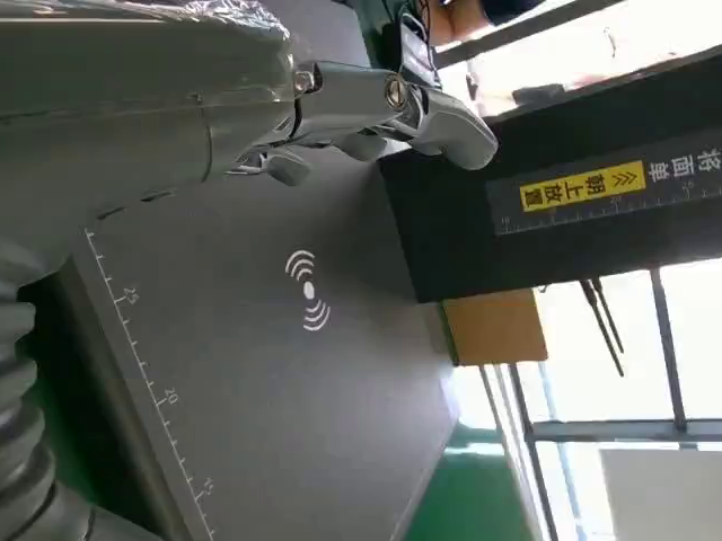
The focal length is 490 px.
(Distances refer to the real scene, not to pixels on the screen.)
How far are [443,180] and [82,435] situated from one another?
0.297 metres

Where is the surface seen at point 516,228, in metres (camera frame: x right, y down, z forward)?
(0.120, -0.033, 0.370)

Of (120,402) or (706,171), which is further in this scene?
(706,171)

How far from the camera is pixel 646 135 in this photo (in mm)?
319

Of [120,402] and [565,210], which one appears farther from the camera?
[565,210]

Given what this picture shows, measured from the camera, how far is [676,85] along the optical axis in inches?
12.04

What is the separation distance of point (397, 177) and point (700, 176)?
0.702 ft

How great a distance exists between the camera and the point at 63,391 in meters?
0.171

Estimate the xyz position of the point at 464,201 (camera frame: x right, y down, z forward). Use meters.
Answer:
(0.082, -0.055, 0.380)

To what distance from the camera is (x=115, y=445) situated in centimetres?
17.2

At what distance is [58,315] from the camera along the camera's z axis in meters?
0.164

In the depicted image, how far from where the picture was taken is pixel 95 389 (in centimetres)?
16.9

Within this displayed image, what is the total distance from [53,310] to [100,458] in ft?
0.183

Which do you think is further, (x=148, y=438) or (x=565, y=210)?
(x=565, y=210)

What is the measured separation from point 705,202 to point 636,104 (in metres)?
0.081

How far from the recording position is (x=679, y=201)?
32.1 centimetres

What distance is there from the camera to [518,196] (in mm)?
363

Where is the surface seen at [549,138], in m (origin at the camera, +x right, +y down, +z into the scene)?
(0.136, -0.096, 0.344)

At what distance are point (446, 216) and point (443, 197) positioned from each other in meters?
0.016

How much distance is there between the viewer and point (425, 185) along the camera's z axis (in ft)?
1.280
